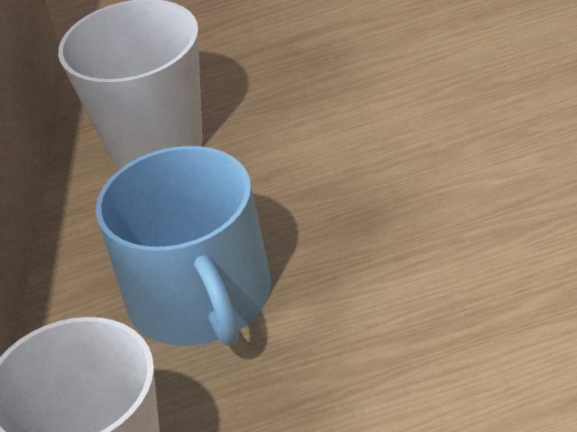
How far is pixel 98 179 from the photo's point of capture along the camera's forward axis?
3.009 ft

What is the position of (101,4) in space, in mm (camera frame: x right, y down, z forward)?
(-148, -168, 1081)

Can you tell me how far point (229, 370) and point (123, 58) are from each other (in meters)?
0.26

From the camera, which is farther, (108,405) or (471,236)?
(471,236)

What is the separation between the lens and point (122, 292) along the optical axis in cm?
79.4

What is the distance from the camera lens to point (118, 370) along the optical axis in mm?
706

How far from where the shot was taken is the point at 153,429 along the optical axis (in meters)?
0.68

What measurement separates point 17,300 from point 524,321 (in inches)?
11.94

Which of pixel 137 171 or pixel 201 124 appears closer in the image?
pixel 137 171

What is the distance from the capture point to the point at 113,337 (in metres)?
0.69

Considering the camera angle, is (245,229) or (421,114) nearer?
(245,229)

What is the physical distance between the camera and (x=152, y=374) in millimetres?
660

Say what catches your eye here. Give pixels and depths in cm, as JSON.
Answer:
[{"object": "mug", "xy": [194, 270], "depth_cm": 75.2}]

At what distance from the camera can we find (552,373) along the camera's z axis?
0.74 meters

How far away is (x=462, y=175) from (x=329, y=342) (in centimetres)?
16.0

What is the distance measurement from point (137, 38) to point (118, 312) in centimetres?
20.6

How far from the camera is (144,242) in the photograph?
834 millimetres

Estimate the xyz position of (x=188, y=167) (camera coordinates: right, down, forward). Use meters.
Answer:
(-0.059, -0.029, 0.812)
